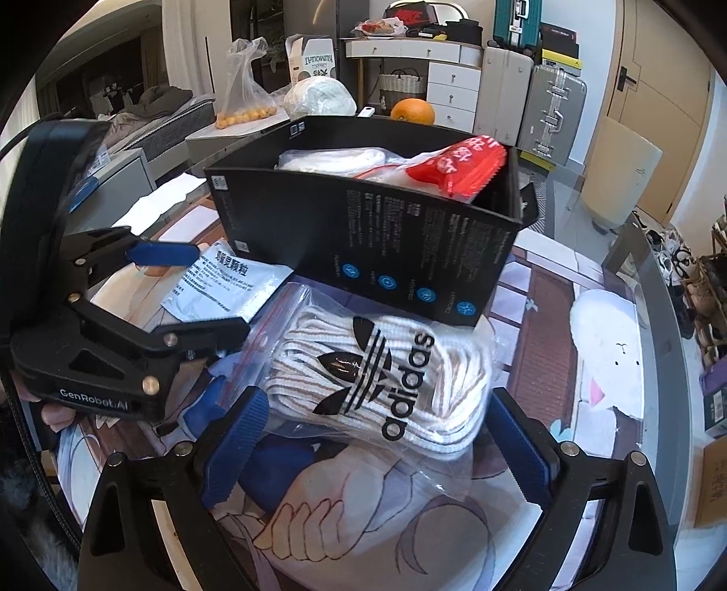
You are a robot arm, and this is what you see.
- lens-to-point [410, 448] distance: 94 millimetres
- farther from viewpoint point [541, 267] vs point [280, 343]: Point [541, 267]
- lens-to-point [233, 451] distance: 76 millimetres
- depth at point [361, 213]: 119 millimetres
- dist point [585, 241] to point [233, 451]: 318 millimetres
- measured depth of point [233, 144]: 386 millimetres
